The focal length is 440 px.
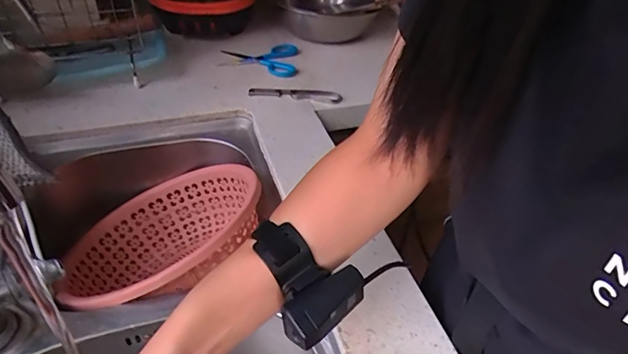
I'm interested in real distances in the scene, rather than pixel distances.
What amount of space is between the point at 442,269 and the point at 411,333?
8.1 cm

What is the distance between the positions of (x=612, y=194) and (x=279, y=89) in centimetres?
64.5

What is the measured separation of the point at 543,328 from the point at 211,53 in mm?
788

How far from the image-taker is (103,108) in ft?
2.410

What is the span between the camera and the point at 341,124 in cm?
79.1

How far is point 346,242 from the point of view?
36.5cm

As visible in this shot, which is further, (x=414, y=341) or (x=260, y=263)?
(x=414, y=341)

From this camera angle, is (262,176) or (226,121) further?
(226,121)

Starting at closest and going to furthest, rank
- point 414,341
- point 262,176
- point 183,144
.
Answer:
point 414,341, point 262,176, point 183,144

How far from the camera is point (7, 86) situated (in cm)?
68.7

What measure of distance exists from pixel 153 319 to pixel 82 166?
0.318 meters

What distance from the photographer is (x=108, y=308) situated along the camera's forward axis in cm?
48.6

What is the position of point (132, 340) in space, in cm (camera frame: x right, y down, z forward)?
(-20.1, 18.1, 48.3)

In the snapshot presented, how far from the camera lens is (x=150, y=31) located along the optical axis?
2.560ft

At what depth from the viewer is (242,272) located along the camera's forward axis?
34.0 cm

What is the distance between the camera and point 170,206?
765 mm

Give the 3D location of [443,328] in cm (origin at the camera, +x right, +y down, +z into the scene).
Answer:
(13.4, 15.5, 45.0)

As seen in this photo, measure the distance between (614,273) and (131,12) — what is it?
2.532 feet

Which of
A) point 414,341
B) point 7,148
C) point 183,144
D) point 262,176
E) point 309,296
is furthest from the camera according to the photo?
point 183,144

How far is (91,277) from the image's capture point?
64.9 cm

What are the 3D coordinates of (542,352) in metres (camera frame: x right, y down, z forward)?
(0.182, 0.139, 0.348)

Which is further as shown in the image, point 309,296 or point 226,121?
point 226,121

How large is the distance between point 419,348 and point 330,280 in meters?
0.159
